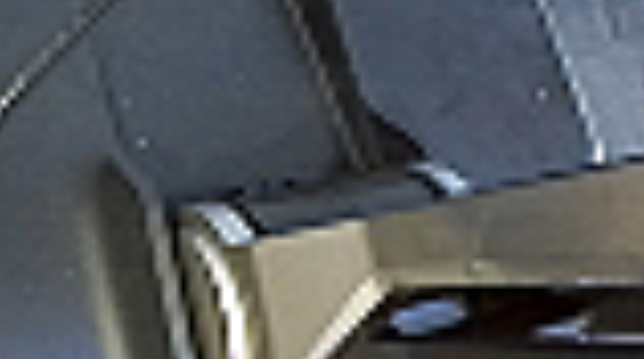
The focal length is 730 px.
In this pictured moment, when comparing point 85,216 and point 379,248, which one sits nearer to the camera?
point 379,248

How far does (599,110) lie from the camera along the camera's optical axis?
1125 mm

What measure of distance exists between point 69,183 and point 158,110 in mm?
99

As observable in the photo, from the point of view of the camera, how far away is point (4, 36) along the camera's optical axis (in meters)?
0.436

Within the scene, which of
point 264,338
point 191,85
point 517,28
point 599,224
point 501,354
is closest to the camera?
point 599,224

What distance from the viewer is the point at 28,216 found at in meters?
0.411

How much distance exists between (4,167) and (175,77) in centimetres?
15.0

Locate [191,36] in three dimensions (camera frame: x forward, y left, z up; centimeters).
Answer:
(54.2, 9.8, 10.6)

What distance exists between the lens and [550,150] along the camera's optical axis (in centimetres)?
64.7

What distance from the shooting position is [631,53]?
118.9cm

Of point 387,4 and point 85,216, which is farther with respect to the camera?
point 387,4

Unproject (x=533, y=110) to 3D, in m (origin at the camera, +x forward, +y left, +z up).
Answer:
(0.653, -0.180, 0.059)

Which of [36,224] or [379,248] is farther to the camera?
[36,224]

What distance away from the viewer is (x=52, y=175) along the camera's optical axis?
1.393ft

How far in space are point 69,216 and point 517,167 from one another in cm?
36.9

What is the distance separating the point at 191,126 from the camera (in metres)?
0.511

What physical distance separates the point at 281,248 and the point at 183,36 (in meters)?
0.256

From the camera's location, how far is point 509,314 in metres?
0.344

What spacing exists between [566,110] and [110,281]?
439 mm

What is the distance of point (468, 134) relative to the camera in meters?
0.605

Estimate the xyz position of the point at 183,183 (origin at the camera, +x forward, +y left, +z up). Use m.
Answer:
(0.491, 0.095, -0.003)

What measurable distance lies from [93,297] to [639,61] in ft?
3.377

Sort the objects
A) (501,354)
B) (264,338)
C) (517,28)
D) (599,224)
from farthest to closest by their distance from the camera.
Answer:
(517,28) → (264,338) → (501,354) → (599,224)
